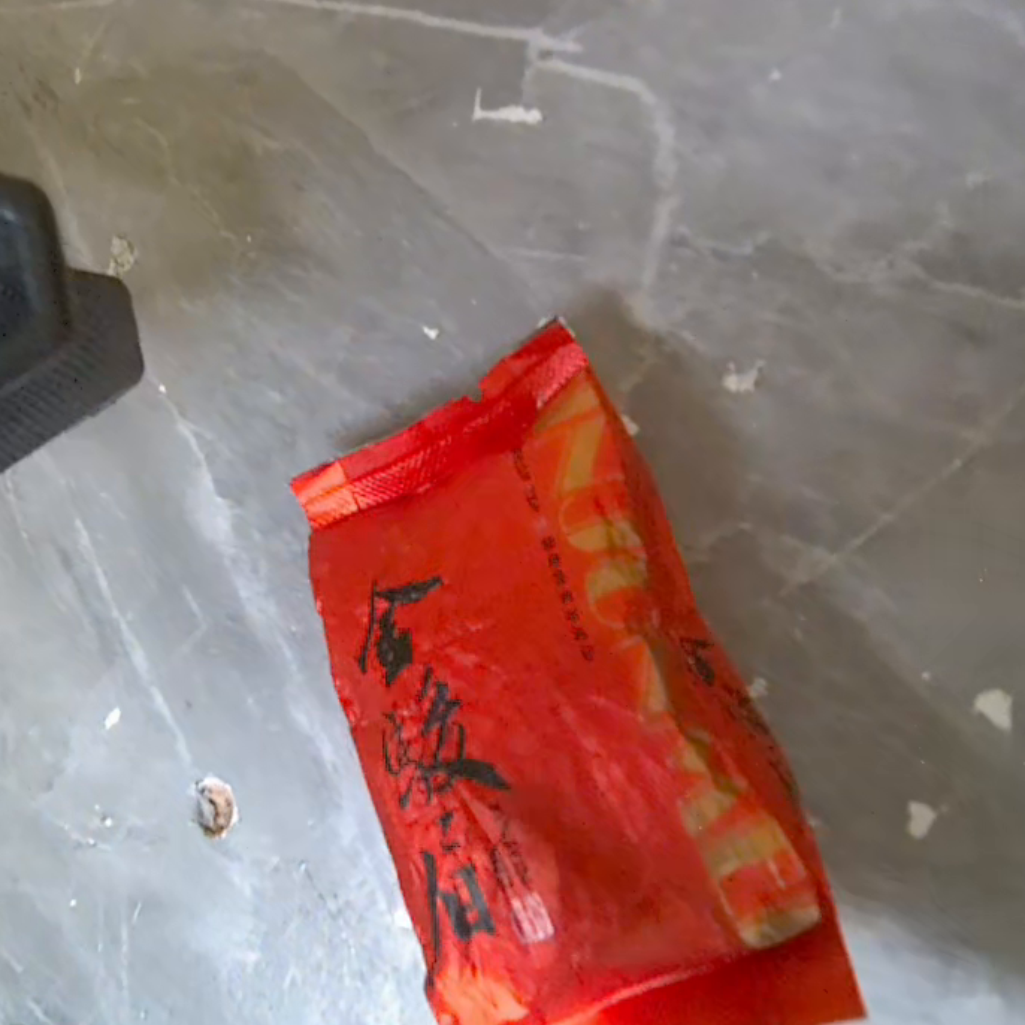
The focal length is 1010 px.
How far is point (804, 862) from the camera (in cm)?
12.7
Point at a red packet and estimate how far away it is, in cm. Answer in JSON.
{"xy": [599, 840], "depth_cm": 13.2}
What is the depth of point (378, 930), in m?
0.177
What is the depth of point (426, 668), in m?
0.146
